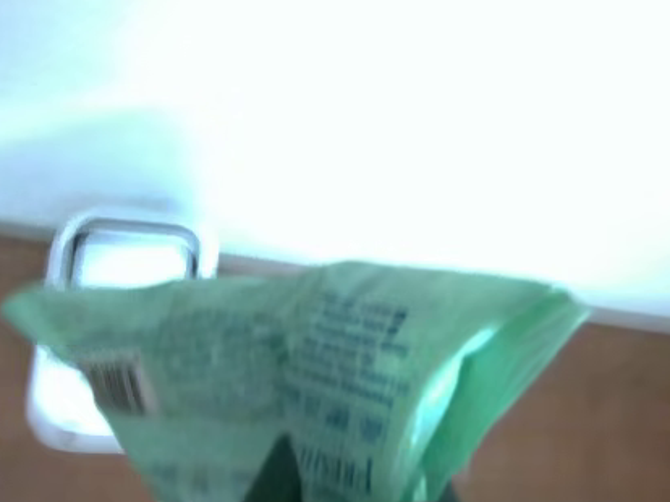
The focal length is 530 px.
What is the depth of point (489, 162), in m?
0.30
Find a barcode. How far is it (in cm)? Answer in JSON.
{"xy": [112, 376], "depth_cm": 11.6}
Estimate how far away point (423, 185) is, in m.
0.32
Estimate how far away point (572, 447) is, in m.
0.39
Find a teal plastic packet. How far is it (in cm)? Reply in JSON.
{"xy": [364, 357], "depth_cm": 7.4}
